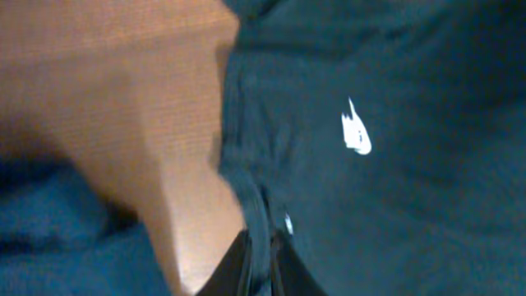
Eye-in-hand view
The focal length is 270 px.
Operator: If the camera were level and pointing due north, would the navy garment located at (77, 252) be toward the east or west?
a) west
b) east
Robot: a
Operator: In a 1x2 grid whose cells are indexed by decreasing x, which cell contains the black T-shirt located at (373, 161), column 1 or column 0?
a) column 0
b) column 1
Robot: a
